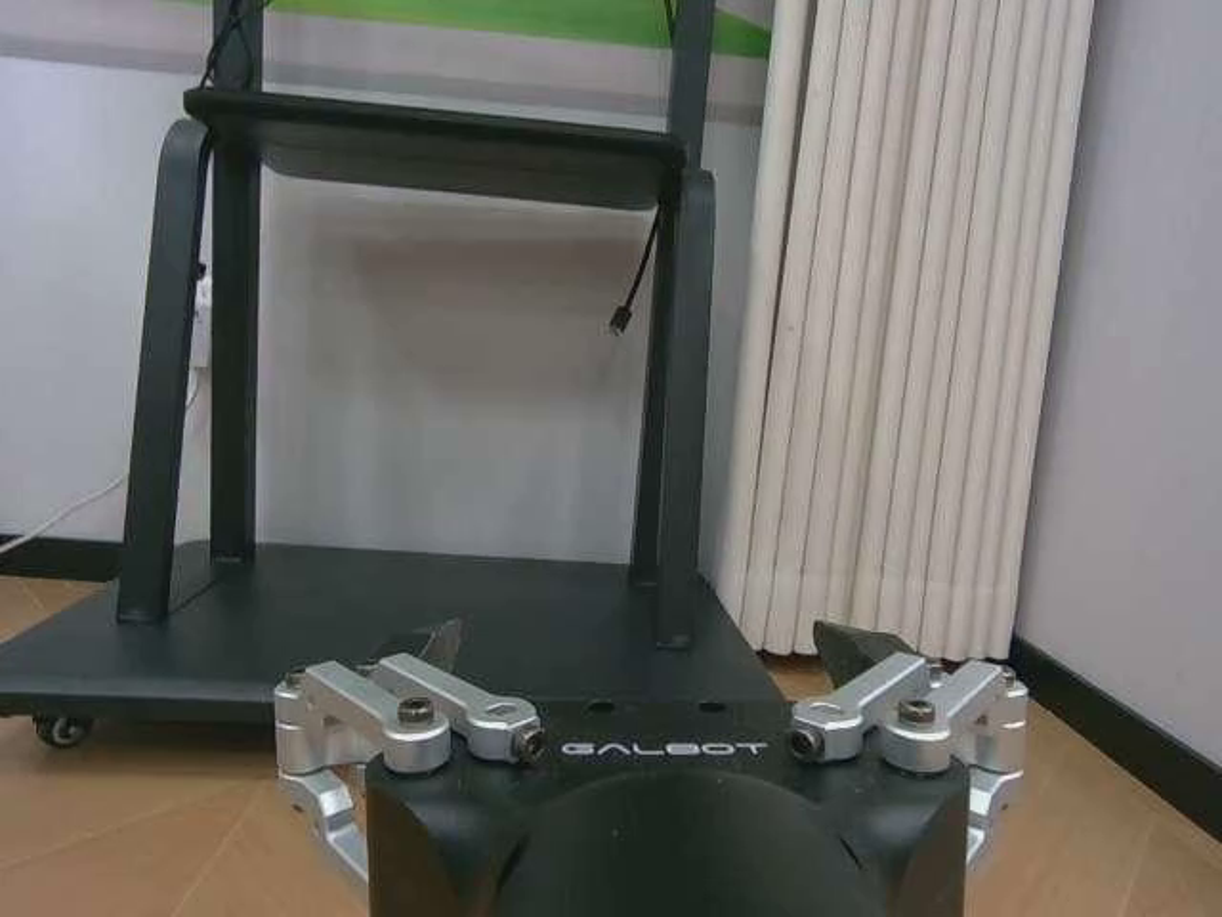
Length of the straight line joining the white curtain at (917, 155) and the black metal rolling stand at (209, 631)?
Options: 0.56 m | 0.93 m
0.93 m

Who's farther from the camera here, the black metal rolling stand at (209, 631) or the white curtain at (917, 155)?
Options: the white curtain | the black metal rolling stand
the white curtain

